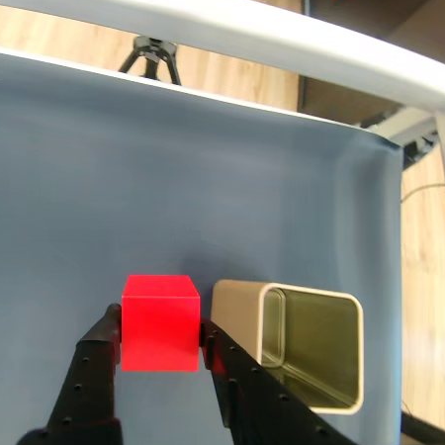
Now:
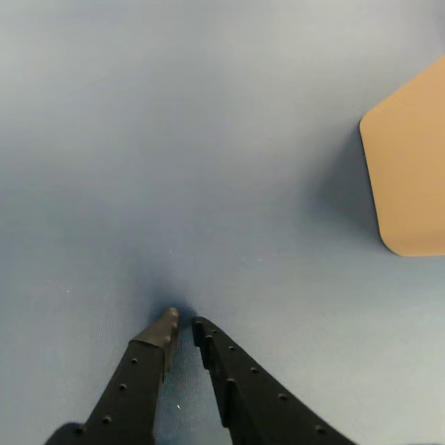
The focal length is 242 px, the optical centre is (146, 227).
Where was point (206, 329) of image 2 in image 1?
[105, 371]
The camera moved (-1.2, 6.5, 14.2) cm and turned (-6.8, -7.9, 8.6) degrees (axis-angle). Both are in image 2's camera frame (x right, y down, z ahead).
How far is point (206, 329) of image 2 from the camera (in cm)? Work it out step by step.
Match in image 1: (105, 371)
Lens distortion: small
Without the rotation = (105, 371) rotated by (6.8, 7.9, -8.6) degrees = (158, 335)
Parallax in x = 158 - 206 = -48 px
Pixels from centre = 158 - 146 = 12 px
Depth = (focal length * move right - pixels from centre * move ahead) / parallax = (242 * (-1.2) - 12 * 14.2) / (-48) = (-290.4 - 170.4) / (-48) = -460.8 / (-48) = 9.6 cm
